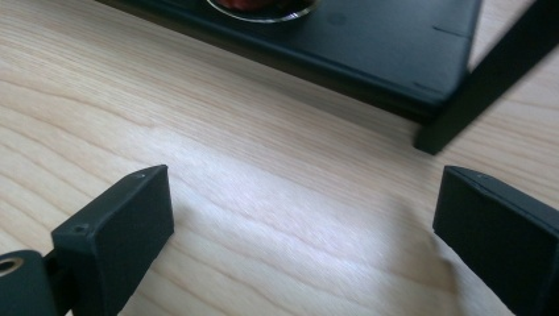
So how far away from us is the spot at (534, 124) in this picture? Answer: 4.9 inches
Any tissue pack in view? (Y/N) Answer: N
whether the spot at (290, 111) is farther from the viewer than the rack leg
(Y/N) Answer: Y
